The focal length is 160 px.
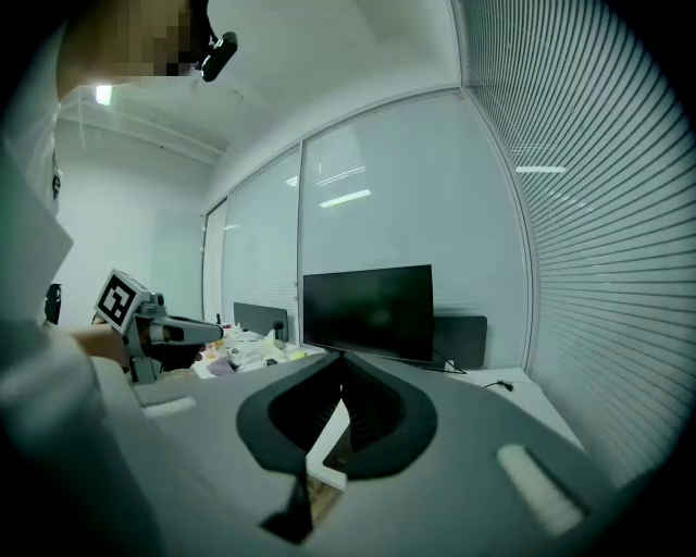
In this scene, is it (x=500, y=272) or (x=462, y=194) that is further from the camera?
(x=462, y=194)

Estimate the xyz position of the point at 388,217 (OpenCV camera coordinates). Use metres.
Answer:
(0.197, -0.286, 0.762)

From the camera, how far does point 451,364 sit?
55.0cm

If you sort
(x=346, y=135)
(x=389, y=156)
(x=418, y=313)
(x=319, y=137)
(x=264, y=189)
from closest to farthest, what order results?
(x=418, y=313), (x=389, y=156), (x=346, y=135), (x=319, y=137), (x=264, y=189)

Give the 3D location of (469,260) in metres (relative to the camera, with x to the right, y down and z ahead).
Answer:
(0.505, -0.064, 0.596)

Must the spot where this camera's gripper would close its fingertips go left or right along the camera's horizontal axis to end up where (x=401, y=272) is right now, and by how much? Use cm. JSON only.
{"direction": "right", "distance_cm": 19.8}

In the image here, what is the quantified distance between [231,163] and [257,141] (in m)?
0.64

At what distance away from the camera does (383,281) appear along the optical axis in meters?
0.60

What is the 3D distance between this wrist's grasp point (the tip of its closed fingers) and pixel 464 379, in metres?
0.69

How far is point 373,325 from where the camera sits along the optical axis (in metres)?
0.61

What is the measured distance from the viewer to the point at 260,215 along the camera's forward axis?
1.24 metres

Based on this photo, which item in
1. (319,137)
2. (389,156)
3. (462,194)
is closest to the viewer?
(462,194)

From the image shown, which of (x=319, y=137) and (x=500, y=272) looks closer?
(x=500, y=272)

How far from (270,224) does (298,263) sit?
1.490ft

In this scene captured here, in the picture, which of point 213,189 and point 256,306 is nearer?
point 256,306

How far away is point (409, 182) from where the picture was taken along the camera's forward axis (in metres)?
0.71

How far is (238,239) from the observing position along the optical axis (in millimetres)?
1403

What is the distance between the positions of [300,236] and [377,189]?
55.0 cm

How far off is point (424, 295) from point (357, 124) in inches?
44.22

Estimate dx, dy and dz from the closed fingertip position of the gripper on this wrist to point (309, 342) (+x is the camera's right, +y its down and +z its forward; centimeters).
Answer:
(-18.3, 27.2, 65.5)

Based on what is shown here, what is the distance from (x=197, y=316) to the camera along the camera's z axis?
192.1 cm

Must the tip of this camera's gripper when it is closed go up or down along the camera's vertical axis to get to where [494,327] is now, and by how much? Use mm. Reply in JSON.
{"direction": "down", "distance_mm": 164}

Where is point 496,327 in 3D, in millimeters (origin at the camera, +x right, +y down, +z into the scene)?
(615, 217, 530)

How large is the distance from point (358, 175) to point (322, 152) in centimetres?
38.6

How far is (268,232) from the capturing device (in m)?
1.18

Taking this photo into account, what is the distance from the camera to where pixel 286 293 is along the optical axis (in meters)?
1.05

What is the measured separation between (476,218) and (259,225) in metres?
1.46
